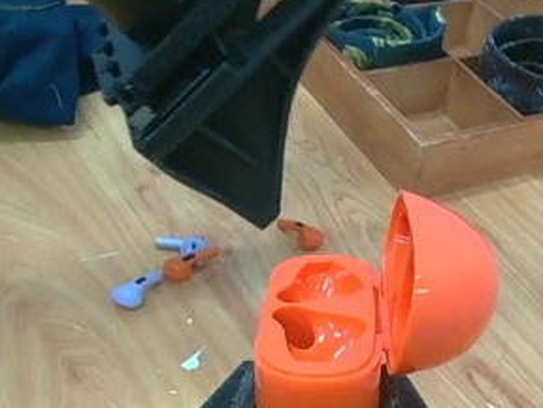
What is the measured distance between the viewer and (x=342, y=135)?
551 mm

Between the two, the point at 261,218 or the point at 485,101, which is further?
the point at 485,101

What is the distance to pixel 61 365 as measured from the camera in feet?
1.22

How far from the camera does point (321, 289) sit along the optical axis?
136 millimetres

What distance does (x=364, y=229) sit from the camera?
0.47 metres

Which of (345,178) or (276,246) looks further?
(345,178)

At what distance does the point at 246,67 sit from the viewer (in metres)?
0.28

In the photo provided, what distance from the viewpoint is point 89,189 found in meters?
0.48

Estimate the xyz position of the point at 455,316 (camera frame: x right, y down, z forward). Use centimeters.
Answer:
(2.7, 1.7, 10.7)

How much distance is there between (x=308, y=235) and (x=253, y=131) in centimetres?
14.6

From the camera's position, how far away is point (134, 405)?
0.36 m

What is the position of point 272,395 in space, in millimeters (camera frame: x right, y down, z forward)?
(0, 29, 110)

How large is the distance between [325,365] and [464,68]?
18.66 inches

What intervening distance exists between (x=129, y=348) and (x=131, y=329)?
0.52 inches

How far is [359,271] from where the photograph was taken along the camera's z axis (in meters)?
0.14

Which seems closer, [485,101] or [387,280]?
[387,280]

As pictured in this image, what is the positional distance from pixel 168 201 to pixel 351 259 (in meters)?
0.35

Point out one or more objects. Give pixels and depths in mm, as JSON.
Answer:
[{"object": "open orange case", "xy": [323, 339], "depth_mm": 121}]
